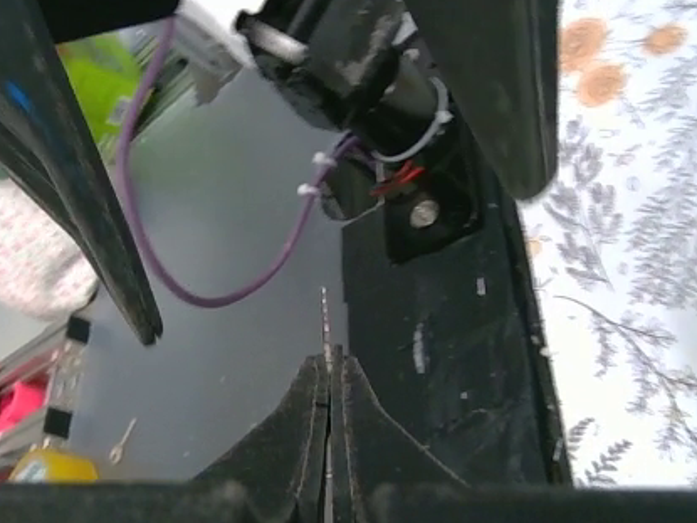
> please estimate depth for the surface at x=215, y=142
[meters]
0.703 meters
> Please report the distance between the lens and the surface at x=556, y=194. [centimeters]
36.9 centimeters
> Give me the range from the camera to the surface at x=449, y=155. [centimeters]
43.5 centimeters
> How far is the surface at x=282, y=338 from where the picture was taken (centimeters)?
48.4 centimeters
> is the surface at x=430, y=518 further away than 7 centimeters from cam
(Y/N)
N
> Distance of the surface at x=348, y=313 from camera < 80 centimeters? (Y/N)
Y
